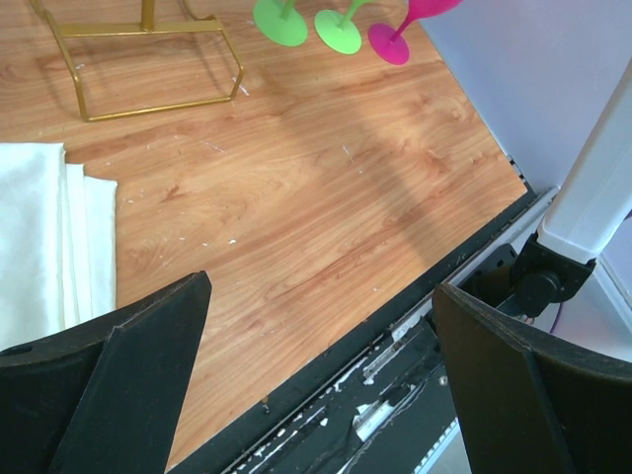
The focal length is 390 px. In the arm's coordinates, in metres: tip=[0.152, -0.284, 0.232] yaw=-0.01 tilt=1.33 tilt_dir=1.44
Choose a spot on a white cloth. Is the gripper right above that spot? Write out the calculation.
White cloth: at (57, 283)
Spot straight below the gripper: (208, 354)
Gap right in the image ≈ -0.118 m
Gap up in the image ≈ 0.036 m
Image right, in the arm's axes = (cos(yaw), sin(yaw)) = (cos(-0.01), sin(-0.01)) = (1.000, -0.010)
Image up, in the arm's axes = (-sin(yaw), cos(yaw)) = (0.010, 1.000)
Move = gap right × image right + gap up × image up = -0.118 × (1.000, -0.010) + 0.036 × (0.010, 1.000) = (-0.118, 0.037) m
Target = tip + move = (0.152, -0.284) + (-0.118, 0.037) = (0.034, -0.247) m
Length of the move = √((-0.118)² + 0.037²) = 0.124 m
Lined up (within 0.02 m)? 0.124 ≥ 0.02, so no
